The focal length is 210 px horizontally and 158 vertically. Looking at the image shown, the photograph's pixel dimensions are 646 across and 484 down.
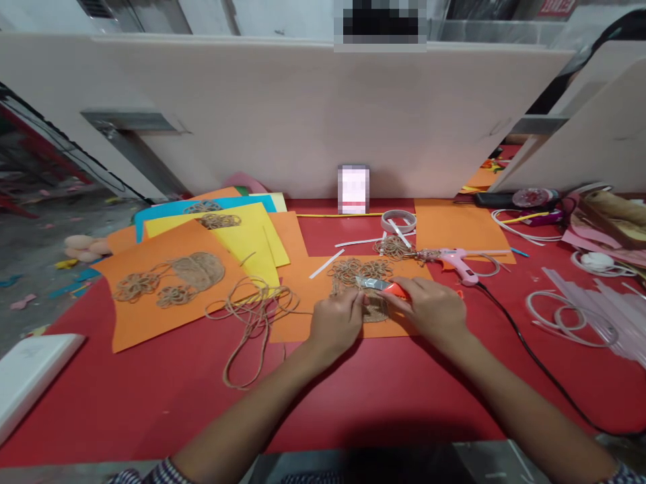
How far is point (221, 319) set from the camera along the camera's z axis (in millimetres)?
375

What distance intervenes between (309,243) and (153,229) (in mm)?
307

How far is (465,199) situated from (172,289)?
0.79 metres

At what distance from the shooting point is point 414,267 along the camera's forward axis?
1.400ft

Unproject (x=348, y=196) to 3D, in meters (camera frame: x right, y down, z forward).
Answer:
(0.069, -0.160, 0.552)

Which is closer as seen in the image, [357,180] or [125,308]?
[125,308]

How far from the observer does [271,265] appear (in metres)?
0.45

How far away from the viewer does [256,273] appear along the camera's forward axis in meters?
0.43

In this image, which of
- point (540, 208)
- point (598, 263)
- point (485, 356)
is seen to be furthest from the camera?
point (540, 208)

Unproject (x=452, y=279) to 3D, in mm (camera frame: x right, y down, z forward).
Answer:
(258, 98, 388)

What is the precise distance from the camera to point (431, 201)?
60.6 cm

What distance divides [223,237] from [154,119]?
311 mm

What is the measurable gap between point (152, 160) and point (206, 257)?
34.8 centimetres

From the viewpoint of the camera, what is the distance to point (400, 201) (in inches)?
24.56

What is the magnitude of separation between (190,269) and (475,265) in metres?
0.57

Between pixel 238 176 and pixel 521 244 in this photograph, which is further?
pixel 238 176

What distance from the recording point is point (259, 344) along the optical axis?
33.6 centimetres

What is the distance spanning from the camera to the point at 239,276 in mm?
423

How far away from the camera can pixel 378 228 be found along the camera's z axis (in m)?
0.54

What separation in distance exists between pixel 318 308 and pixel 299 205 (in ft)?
1.44

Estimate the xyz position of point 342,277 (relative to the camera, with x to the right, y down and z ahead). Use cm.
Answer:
(4.1, 9.3, 41.3)

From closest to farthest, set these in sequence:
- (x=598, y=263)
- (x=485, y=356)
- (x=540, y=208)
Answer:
(x=485, y=356)
(x=598, y=263)
(x=540, y=208)

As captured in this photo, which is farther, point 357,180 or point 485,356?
point 357,180
